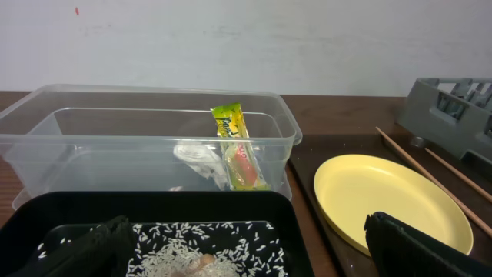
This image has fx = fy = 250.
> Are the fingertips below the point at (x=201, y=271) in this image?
No.
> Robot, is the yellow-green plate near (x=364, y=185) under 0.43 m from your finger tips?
yes
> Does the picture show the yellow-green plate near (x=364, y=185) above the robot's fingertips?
Yes.
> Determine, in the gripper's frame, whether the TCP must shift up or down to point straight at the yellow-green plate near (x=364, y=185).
You'd move down.
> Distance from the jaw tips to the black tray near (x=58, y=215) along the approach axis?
4.9 in more.
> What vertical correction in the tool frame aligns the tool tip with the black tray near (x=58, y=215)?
Go 4.5 in down.
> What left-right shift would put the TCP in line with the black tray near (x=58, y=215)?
It's 7.8 in to the left.
